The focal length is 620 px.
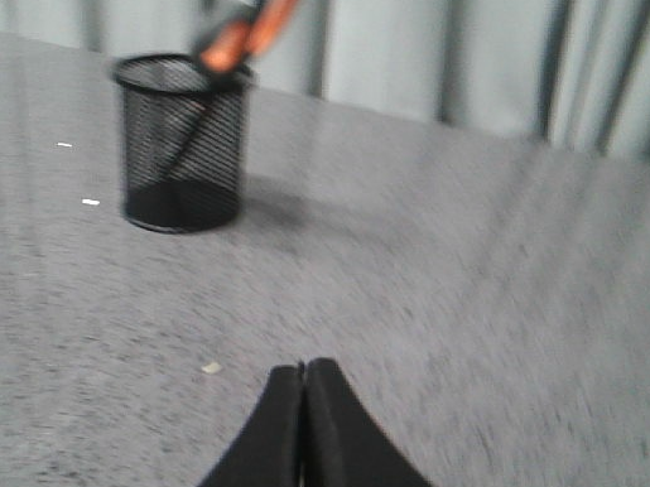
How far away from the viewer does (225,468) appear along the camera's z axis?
7.8cm

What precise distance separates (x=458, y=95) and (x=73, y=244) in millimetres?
458

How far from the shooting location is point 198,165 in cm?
37.7

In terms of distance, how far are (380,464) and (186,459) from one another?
185mm

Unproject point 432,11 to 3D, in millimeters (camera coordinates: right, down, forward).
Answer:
(106, -229, 618)

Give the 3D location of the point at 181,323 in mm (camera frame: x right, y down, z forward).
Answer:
(-74, 41, 317)

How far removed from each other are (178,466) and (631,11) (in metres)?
0.564

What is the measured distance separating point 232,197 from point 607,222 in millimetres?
283

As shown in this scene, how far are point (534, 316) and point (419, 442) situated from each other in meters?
0.128

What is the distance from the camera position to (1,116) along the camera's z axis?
54.5 cm

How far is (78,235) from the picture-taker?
0.383 m

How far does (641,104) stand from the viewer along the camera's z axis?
24.40 inches

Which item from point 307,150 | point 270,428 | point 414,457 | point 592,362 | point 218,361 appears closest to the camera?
point 270,428

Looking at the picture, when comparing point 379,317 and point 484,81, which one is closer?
point 379,317

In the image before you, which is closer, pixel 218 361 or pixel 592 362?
pixel 218 361

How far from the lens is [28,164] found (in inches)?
18.28

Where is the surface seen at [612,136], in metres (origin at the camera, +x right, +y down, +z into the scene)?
(0.293, -0.109, 0.643)

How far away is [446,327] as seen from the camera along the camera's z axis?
1.104 feet

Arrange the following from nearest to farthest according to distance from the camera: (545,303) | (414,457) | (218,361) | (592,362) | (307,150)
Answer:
(414,457)
(218,361)
(592,362)
(545,303)
(307,150)

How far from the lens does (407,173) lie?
0.525m

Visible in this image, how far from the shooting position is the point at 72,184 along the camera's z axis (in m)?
0.444

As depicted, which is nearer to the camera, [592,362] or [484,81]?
[592,362]

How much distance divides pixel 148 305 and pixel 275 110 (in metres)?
0.353
